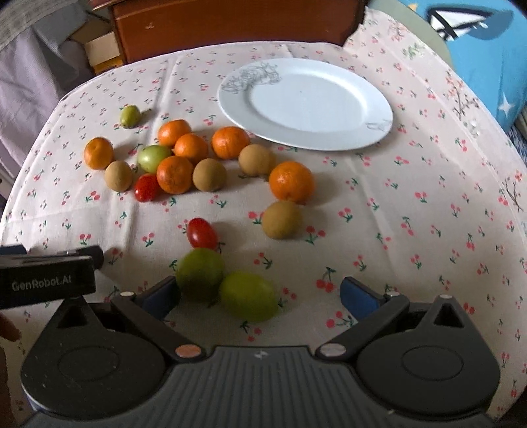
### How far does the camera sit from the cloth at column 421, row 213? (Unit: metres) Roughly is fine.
The depth is 0.19 m.

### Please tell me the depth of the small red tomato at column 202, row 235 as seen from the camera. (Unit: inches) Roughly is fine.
It's about 6 in away.

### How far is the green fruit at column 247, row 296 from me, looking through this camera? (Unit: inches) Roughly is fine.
That's 5 in.

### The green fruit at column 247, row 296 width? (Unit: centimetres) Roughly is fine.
Just about 4 cm.

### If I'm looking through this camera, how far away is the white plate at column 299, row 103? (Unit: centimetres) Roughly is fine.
26 cm or so.

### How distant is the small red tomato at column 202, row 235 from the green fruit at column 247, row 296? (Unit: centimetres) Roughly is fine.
About 6 cm.

